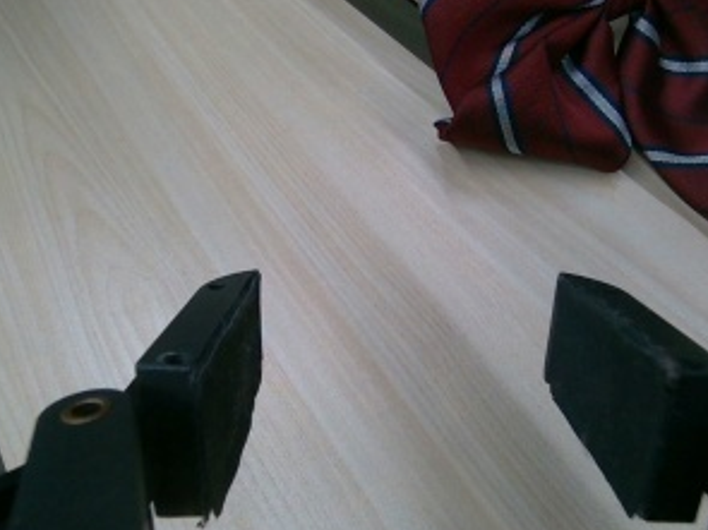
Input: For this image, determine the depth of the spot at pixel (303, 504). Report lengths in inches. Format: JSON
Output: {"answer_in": 6.7}
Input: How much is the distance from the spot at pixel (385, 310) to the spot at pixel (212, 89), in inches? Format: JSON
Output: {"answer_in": 5.5}
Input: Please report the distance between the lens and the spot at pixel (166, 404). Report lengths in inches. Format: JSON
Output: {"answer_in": 2.7}
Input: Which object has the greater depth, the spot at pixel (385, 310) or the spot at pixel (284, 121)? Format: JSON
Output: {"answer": "spot at pixel (284, 121)"}
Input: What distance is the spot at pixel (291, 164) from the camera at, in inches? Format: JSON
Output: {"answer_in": 8.7}
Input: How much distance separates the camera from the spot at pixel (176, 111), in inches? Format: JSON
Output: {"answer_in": 9.7}
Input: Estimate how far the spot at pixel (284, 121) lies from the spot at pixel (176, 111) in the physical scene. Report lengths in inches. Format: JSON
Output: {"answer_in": 2.2}
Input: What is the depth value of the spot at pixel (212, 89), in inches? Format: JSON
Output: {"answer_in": 9.7}
